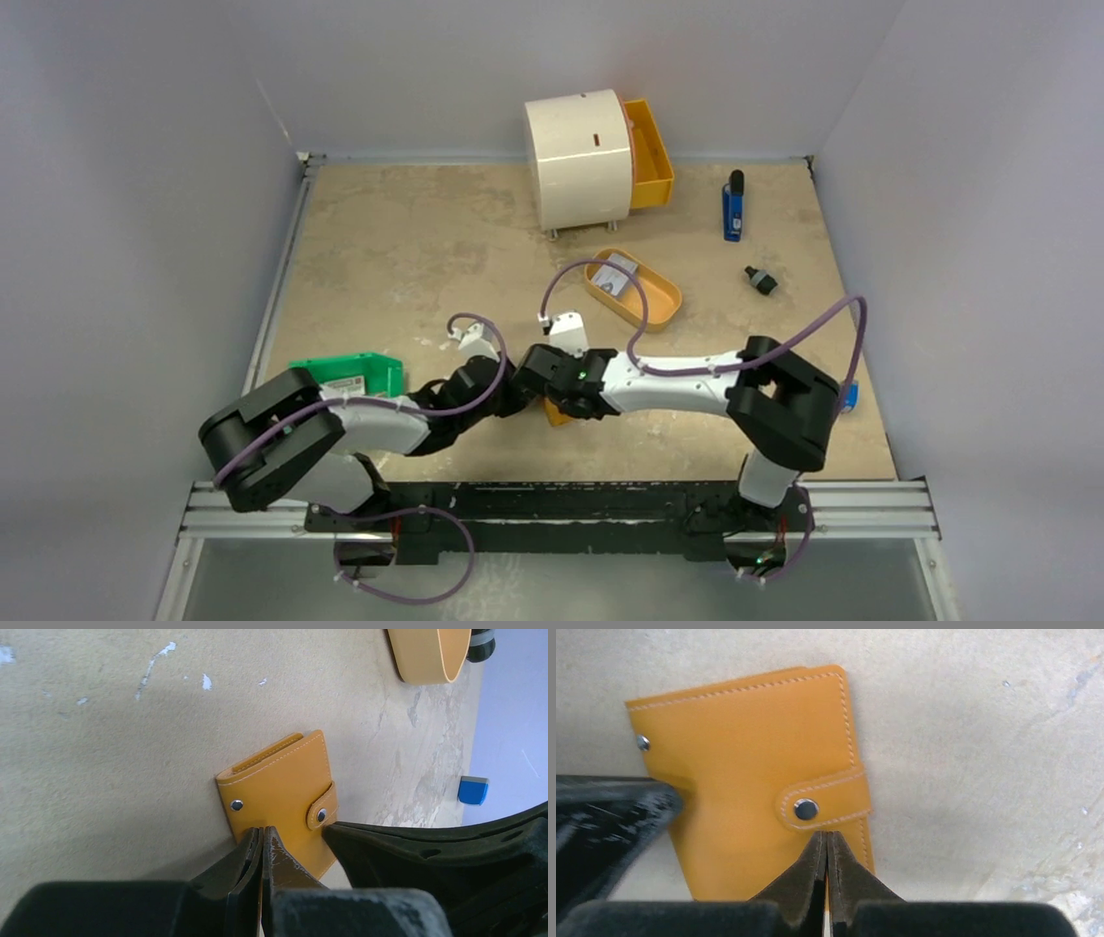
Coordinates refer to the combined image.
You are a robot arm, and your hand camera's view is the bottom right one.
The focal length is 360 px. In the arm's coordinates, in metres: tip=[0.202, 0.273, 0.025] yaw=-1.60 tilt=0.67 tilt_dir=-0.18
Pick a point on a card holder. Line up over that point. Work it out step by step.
Card holder: at (745, 779)
Going straight down, the gripper lands at: (822, 827)
Error right in the image ~ -0.032 m
Error up in the image ~ 0.025 m
Image right, in the arm's axes = (cos(yaw), sin(yaw)) = (cos(-1.60), sin(-1.60)) = (-0.029, -1.000)
Image up, in the arm's axes = (-sin(yaw), cos(yaw)) = (1.000, -0.029)
Move = error right * image right + error up * image up = -0.032 * (-0.029, -1.000) + 0.025 * (1.000, -0.029) = (0.026, 0.031) m
Target = tip + move = (0.202, 0.273) + (0.026, 0.031) = (0.228, 0.304) m
Distance to move = sqrt(0.026**2 + 0.031**2) = 0.040 m
Lined up before the move (within 0.02 m)? 0.040 >= 0.02, so no
